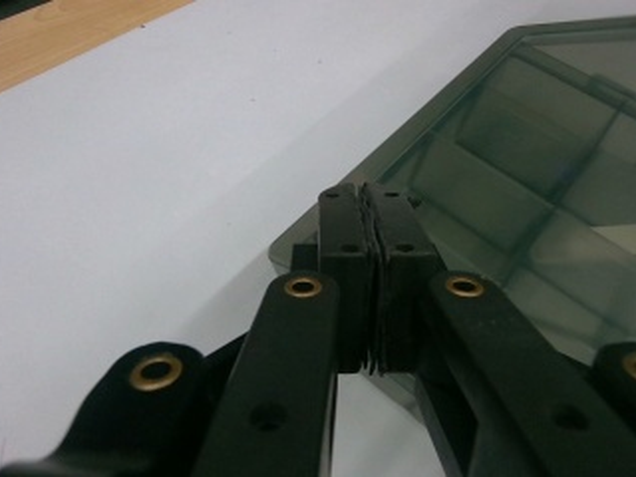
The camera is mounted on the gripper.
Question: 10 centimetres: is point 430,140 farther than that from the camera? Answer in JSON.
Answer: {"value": true}

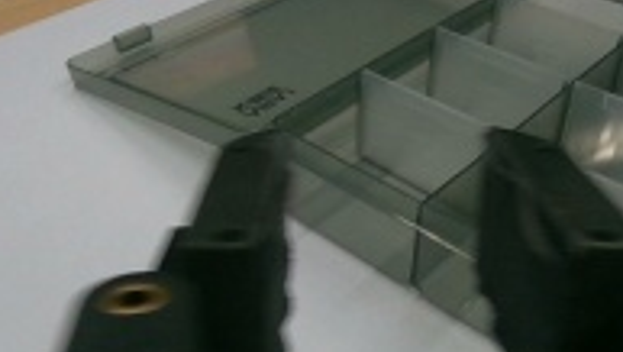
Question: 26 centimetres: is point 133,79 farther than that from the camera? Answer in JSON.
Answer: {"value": true}

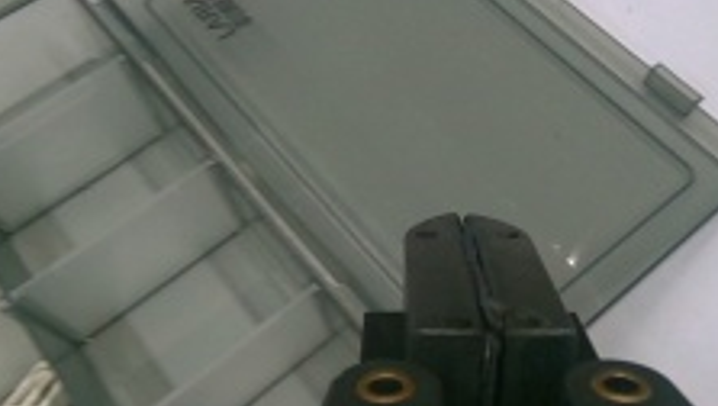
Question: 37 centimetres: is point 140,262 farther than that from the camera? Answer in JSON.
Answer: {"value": false}

